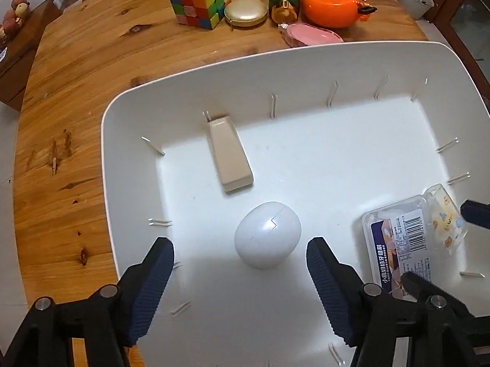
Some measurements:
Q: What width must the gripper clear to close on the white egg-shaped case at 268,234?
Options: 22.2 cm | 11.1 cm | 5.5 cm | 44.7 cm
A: 5.5 cm
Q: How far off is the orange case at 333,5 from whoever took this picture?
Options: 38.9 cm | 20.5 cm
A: 20.5 cm
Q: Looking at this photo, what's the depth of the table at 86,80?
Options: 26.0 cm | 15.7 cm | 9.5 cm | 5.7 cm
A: 26.0 cm
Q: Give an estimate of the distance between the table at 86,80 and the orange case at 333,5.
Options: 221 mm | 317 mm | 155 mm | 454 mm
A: 317 mm
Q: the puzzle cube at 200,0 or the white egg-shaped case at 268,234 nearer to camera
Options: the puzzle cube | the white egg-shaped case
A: the white egg-shaped case
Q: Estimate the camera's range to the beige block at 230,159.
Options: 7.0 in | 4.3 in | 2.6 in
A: 7.0 in
